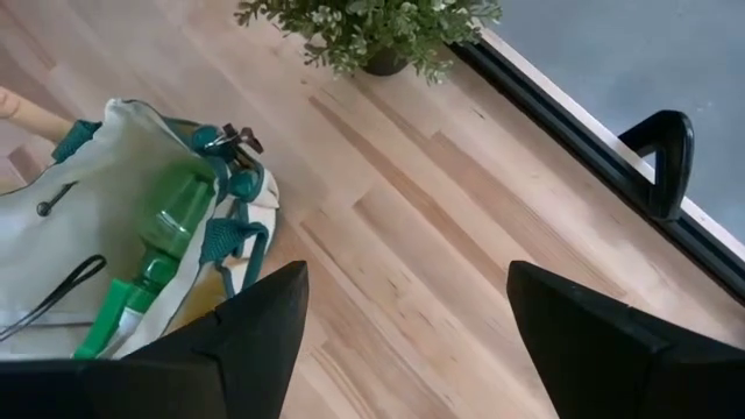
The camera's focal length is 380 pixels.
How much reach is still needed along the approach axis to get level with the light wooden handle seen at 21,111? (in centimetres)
About 14.4 centimetres

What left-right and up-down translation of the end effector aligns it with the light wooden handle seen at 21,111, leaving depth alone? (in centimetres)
Left: 23.4 centimetres, then up: 3.1 centimetres

